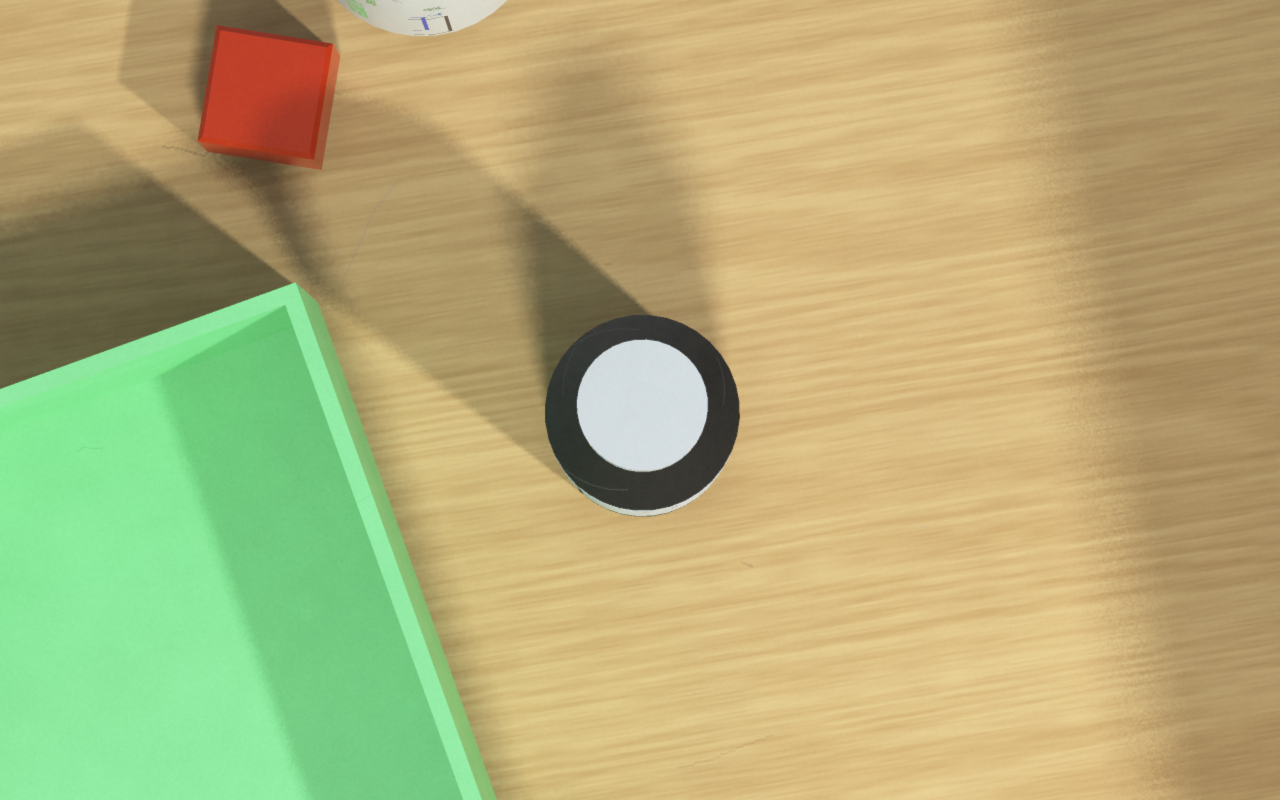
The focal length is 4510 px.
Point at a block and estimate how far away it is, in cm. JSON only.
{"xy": [269, 97], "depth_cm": 114.1}
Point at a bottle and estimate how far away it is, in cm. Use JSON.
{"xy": [642, 414], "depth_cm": 103.4}
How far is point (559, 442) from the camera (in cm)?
106.9
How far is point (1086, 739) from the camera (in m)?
1.164
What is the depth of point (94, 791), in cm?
116.1
